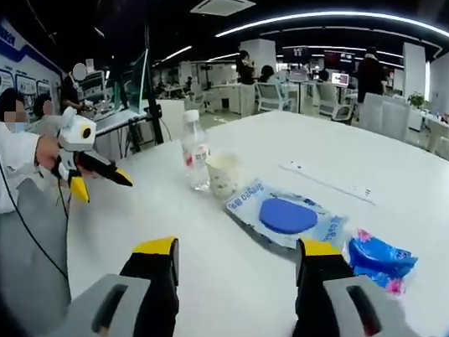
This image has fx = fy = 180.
Is the width of the bottle over 0.11 m? Reply YES or NO. NO.
Imagine sliding the paper cup at 227,178 to where the bottle at 195,147 is: how far left/right, up/down and forward/back does it go, by the camera's axes? I need it in m. Roughly is fine. 0.06 m left, 0.06 m up, 0.01 m forward.
